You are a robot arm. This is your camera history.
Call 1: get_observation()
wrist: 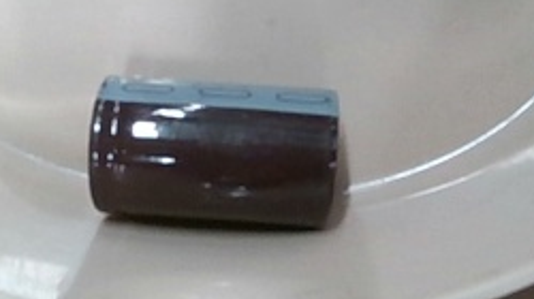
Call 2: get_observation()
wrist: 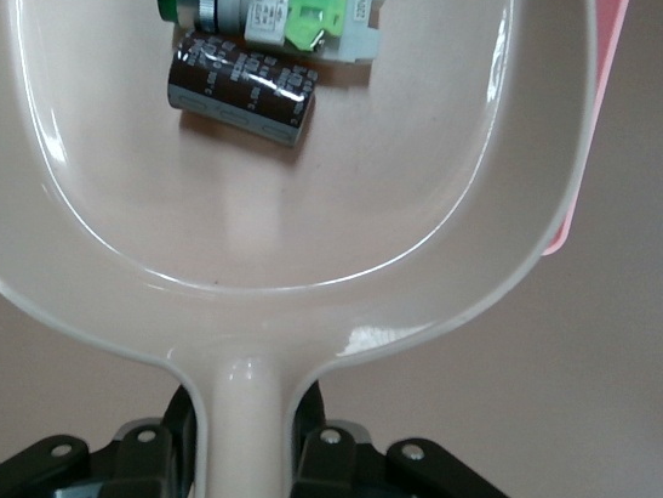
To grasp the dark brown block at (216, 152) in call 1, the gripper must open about 31 mm.
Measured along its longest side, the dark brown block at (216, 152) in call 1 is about 55 mm.
